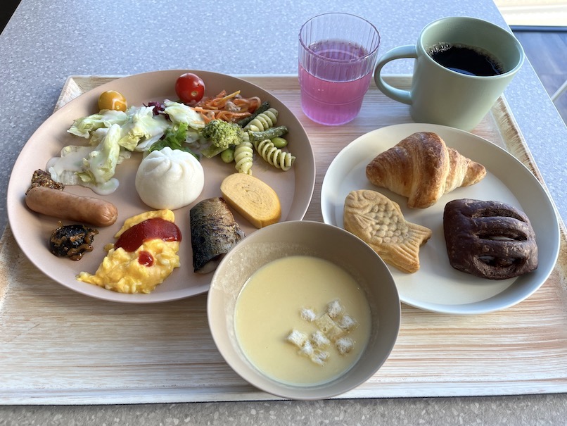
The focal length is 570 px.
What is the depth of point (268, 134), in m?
0.482
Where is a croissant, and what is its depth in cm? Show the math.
Pixel: (423, 170)
Endpoints: (366, 168), (485, 170)
Size in pixels = sqrt((485 - 366)^2 + (170 - 168)^2) = 119 px
Physical size: about 9.2 cm
Depth = focal length * physical size / size in pixels = 570 * 9.2 / 119 = 44.1 cm
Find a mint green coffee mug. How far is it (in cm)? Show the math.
Pixel: (456, 70)
Endpoints: (390, 97), (520, 45)
Size in pixels = sqrt((520 - 390)^2 + (97 - 45)^2) = 140 px
Physical size: about 11.7 cm
Depth = focal length * physical size / size in pixels = 570 * 11.7 / 140 = 47.6 cm
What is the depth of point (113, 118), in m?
0.491
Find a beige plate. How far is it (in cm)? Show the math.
Pixel: (127, 194)
Endpoints: (9, 217), (309, 143)
Size in pixels = sqrt((309 - 9)^2 + (217 - 143)^2) = 309 px
Physical size: about 24.9 cm
Depth = focal length * physical size / size in pixels = 570 * 24.9 / 309 = 45.9 cm
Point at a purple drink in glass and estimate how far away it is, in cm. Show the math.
Pixel: (335, 67)
Endpoints: (327, 124), (344, 13)
Size in pixels = sqrt((344 - 327)^2 + (124 - 13)^2) = 112 px
Physical size: about 9.7 cm
Depth = focal length * physical size / size in pixels = 570 * 9.7 / 112 = 49.4 cm
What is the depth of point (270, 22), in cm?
63.7
